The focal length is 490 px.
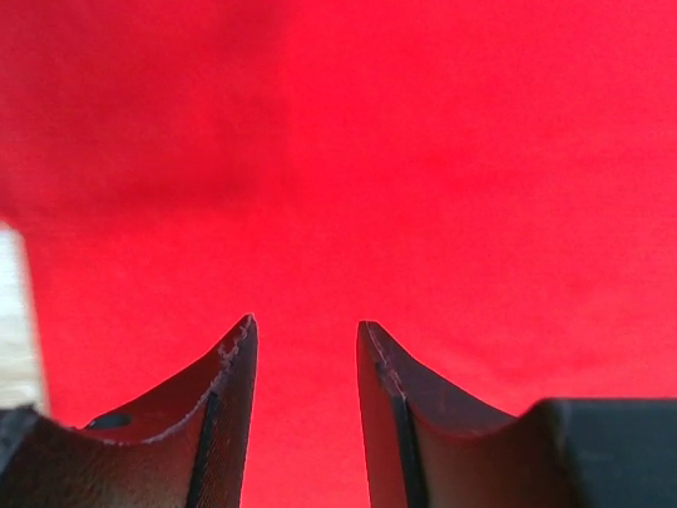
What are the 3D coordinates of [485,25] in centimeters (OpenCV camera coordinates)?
(5.3, -8.3, 18.2)

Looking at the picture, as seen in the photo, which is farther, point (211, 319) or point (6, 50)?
point (211, 319)

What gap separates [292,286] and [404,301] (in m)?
0.06

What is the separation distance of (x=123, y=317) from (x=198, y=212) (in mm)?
52

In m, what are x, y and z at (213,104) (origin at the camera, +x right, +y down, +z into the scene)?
(-0.041, -0.049, 0.163)

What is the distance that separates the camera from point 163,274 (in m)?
0.18

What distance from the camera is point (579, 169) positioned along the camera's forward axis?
0.752 feet

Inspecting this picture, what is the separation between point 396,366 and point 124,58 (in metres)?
0.12

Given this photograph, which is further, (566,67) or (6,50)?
(566,67)

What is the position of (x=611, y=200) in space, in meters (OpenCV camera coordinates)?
(0.134, -0.026, 0.246)

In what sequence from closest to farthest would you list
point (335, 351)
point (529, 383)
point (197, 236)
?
point (197, 236), point (335, 351), point (529, 383)

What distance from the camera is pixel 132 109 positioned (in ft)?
0.51

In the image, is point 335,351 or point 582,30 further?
point 335,351

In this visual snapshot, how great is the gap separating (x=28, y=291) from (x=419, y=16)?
168 mm

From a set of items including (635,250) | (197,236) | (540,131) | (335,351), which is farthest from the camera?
(635,250)

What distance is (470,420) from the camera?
73mm

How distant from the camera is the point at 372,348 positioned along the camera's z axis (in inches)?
4.56

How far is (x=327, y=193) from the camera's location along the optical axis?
19.2 centimetres

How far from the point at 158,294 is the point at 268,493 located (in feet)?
0.47

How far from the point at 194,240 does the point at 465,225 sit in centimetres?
11.7

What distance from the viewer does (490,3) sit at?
0.18 metres

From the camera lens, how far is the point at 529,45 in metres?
0.19

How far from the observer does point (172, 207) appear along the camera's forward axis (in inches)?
6.86
